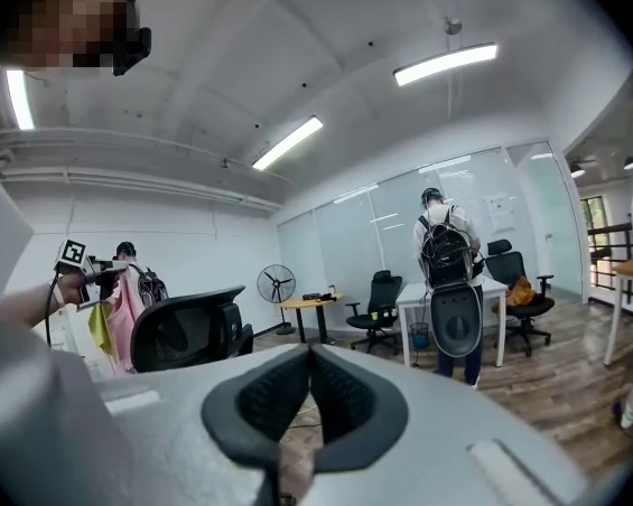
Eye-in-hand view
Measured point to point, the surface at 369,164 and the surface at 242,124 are 2.3m apart.
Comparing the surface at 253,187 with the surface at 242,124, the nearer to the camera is the surface at 242,124.
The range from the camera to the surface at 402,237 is 2.4m.
